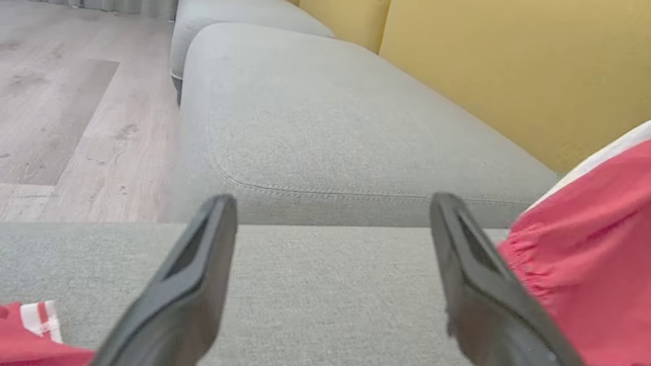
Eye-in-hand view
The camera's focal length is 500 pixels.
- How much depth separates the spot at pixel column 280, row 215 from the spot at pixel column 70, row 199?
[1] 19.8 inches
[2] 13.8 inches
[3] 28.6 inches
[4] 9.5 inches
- 1
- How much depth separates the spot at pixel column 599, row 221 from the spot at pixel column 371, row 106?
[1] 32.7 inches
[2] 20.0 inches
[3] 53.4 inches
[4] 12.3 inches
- 2
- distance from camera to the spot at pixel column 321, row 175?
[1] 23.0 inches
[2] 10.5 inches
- 1
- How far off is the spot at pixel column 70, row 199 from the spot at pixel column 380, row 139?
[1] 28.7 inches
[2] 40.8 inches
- 1
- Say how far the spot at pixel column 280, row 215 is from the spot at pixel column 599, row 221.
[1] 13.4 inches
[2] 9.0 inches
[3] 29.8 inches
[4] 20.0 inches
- 1
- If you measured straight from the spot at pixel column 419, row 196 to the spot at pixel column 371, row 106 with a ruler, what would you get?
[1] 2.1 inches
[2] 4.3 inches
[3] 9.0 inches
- 3
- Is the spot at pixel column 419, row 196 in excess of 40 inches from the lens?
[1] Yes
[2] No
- 2
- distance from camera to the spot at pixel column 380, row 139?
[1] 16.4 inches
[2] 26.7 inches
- 2
